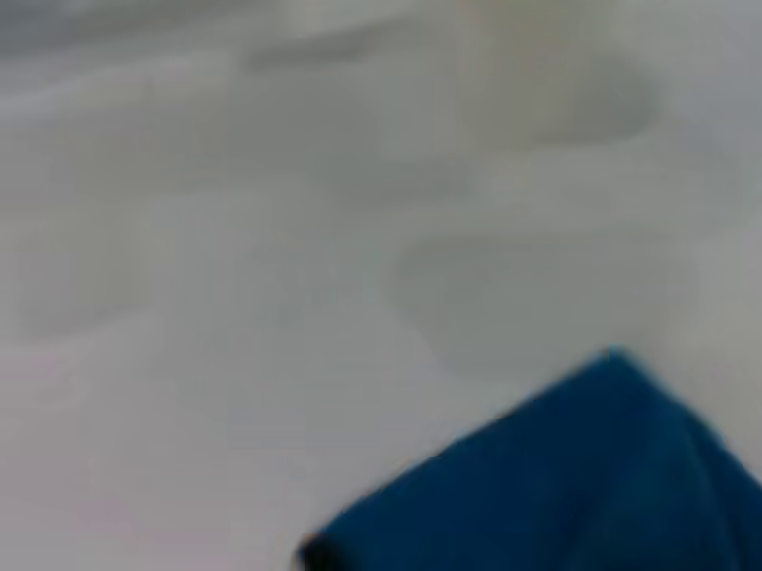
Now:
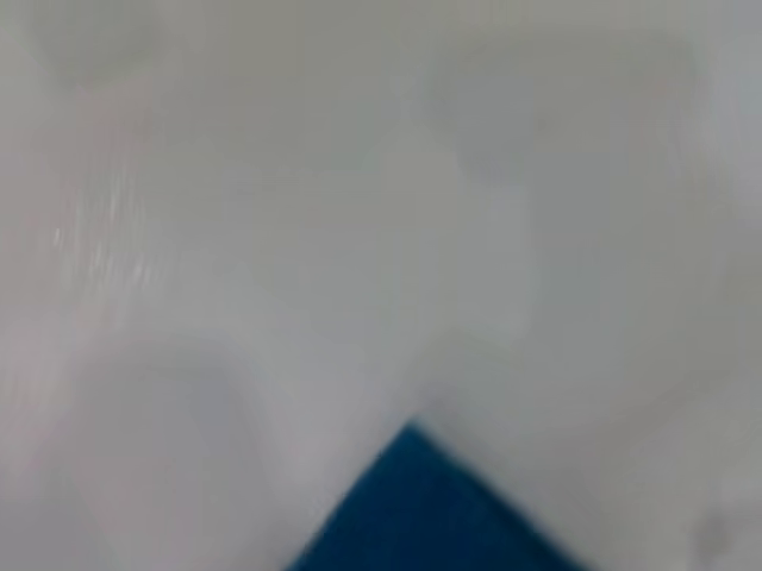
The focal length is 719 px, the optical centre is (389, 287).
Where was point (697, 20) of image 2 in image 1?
out of view
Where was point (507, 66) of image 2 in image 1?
[585, 291]
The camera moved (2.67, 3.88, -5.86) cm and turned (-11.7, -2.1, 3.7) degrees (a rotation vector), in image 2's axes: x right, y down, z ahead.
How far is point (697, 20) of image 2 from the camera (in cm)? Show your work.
Same point in image 1: out of view, so can't triangulate
Estimated depth ≈ 30.8 cm
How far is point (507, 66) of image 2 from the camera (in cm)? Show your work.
Same point in image 1: (585, 291)
Lens distortion: small
Corrected for the turn = (585, 291) rotated by (11.7, 2.1, -3.7) degrees = (613, 127)
Disparity in x = 613 - 507 = 106 px
Pixels from centre = 613 - 389 = 224 px
Depth = (focal length * move right - pixels from centre * move ahead) / disparity = (719 * 2.67 - 224 * (-5.86)) / 106 = (1919.73 - (-1312.64)) / 106 = 3232.37 / 106 = 30.5 cm
